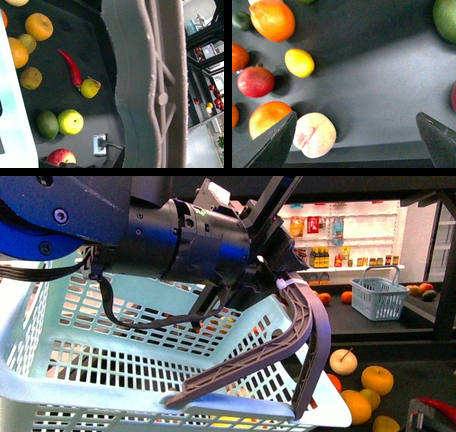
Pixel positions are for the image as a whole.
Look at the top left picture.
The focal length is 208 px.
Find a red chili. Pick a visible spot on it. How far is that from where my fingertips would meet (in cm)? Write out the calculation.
Where the fingertips would meet: at (139, 152), depth ≈ 10.2 cm
Red chili: at (71, 67), depth ≈ 72.7 cm
Ahead = object depth - fingertip depth = 72.7 - 10.2 = 62.5 cm
Right of the fingertips ≈ -18.5 cm
Down from the fingertips ≈ -16.4 cm
Straight-line distance = sqrt(ahead^2 + right^2 + down^2) = sqrt(62.5^2 + (-18.5)^2 + (-16.4)^2) = 67.2 cm
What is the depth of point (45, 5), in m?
0.731
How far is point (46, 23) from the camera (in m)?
0.614
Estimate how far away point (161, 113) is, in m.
0.064
